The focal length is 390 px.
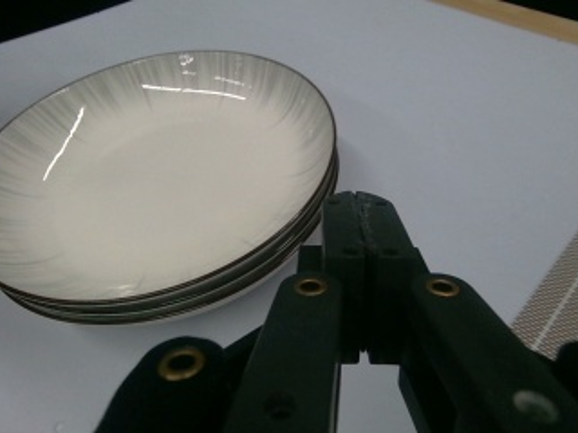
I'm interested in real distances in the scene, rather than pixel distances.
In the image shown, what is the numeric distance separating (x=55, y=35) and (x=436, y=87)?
0.370 m

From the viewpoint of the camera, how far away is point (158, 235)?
0.210 meters

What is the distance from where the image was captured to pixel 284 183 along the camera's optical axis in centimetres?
21.8

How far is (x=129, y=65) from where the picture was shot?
10.11 inches

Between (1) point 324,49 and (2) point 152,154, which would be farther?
(1) point 324,49

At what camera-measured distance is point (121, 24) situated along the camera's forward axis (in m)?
0.413

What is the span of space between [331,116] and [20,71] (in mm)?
309

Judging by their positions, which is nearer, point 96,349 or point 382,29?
point 96,349

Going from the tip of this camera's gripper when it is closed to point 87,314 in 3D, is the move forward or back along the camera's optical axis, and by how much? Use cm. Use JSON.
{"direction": "forward", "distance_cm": 4.1}

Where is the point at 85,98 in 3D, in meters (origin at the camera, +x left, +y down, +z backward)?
(0.124, -0.073, -0.251)

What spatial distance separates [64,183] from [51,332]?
0.087 m

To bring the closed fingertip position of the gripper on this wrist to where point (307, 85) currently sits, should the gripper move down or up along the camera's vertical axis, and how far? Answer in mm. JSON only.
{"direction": "up", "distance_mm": 82}

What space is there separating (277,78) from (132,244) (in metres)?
0.128

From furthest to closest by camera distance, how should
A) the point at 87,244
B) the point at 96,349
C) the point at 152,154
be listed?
the point at 152,154, the point at 87,244, the point at 96,349

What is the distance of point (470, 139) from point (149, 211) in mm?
204

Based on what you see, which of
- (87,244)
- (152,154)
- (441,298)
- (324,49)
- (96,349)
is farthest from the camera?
(324,49)

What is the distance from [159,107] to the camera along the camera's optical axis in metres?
0.268

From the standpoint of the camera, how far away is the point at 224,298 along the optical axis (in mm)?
159

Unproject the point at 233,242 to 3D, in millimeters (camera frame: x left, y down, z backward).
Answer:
(27, 13, -201)

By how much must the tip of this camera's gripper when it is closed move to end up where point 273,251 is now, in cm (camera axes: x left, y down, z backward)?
(2.4, 0.8, -5.0)

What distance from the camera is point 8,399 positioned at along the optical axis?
17.1cm

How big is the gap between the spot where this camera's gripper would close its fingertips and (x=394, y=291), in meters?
0.038

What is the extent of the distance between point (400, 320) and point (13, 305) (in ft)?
0.657

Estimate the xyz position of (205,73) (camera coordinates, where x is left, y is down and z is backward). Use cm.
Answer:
(5.4, -9.4, -26.2)

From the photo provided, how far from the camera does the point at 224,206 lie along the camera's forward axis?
0.219 metres

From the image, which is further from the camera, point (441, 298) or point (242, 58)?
point (242, 58)

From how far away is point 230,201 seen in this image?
0.724 ft
